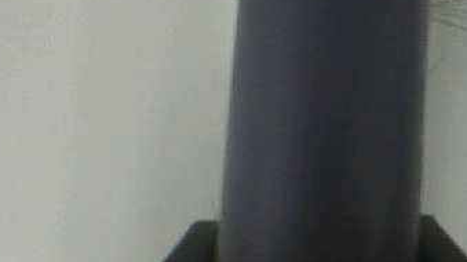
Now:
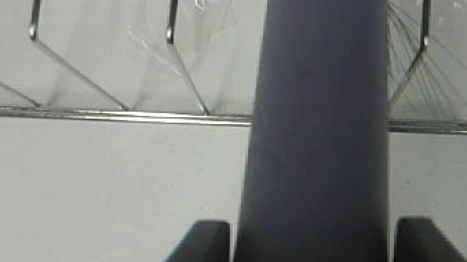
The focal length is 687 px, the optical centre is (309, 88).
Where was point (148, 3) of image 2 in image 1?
out of view
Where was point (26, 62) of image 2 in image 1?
out of view
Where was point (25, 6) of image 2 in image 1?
out of view
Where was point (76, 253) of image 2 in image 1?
out of view
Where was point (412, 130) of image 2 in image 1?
out of view
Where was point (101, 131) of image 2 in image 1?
out of view
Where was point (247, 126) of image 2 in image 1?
out of view
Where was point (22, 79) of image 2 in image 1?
out of view
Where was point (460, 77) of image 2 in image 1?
out of view
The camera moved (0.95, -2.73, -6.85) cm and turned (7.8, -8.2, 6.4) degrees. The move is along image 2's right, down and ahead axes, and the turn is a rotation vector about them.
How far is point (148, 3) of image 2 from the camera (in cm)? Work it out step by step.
In image 1: out of view, so can't triangulate
Depth ≈ 31.5 cm
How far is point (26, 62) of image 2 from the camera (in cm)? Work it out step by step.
In image 1: out of view, so can't triangulate
Depth ≈ 31.2 cm
